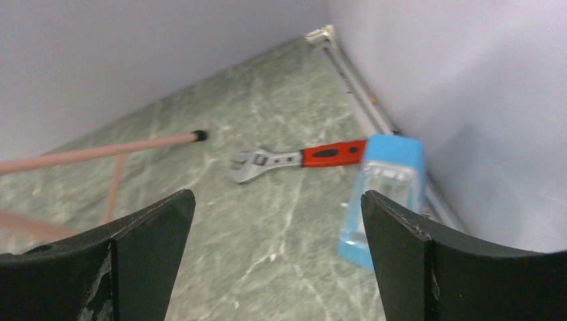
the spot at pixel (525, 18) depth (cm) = 18.4
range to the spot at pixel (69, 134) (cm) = 59.2
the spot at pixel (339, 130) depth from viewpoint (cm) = 46.3
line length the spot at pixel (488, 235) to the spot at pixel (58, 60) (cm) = 68.7
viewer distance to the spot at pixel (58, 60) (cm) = 48.4
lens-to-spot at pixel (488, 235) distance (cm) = 33.3
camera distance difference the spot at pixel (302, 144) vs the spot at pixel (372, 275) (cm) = 11.2
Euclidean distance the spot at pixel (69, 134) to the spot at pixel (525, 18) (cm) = 73.1
